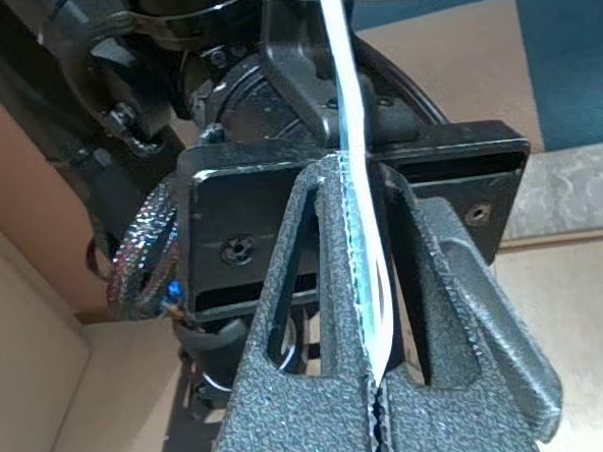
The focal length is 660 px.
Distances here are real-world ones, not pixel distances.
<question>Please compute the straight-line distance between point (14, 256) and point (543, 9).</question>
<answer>1.4 m.</answer>
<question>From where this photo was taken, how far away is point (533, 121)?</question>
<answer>1.4 m.</answer>
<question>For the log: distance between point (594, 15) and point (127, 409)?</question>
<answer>1.4 m.</answer>
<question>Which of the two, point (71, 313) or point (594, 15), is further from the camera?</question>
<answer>Point (594, 15).</answer>
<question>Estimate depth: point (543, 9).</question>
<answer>1.7 m.</answer>
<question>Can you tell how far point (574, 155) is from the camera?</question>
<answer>1.3 m.</answer>
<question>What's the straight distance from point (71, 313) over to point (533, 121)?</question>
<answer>1.1 m.</answer>
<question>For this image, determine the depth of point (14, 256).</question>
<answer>1.2 m.</answer>
